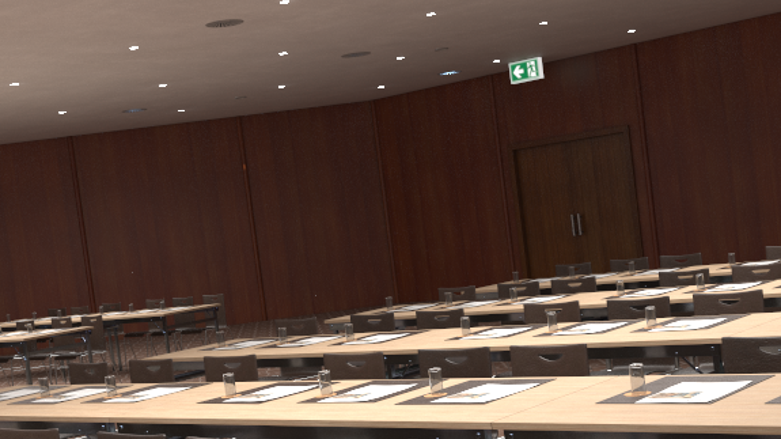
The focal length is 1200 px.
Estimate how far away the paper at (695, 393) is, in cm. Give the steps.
Edge pixels: (637, 403), (751, 382)
Physical size ≈ 42.8 cm
Size in pixels = √((751 - 637)² + (403 - 382)²) = 116 px
Depth = focal length · physical size / size in pixels = 1200 · 42.8 / 116 = 442.8 cm
